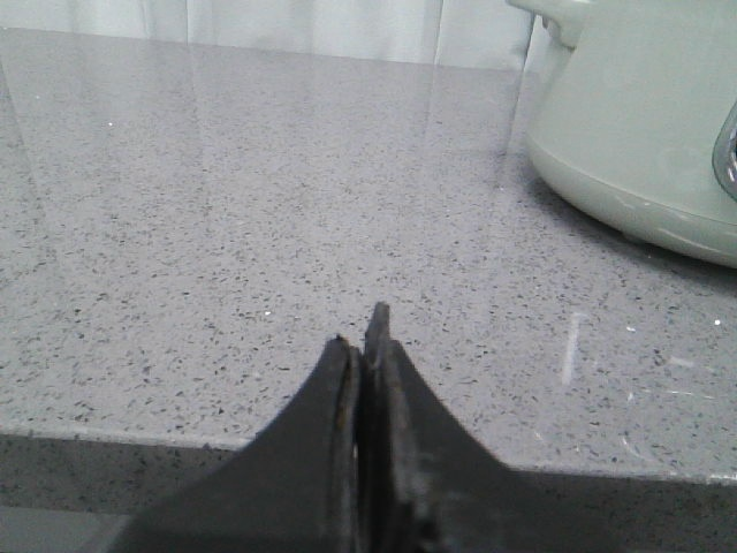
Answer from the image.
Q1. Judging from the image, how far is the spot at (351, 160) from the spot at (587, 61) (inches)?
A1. Around 6.8 in.

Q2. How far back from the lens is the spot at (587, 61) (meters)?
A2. That's 0.304 m.

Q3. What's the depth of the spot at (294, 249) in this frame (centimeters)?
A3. 29.1 cm, roughly.

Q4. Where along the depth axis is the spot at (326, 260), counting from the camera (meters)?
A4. Maybe 0.283 m.

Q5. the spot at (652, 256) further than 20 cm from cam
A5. Yep

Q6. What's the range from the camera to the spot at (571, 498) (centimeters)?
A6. That's 18.0 cm.

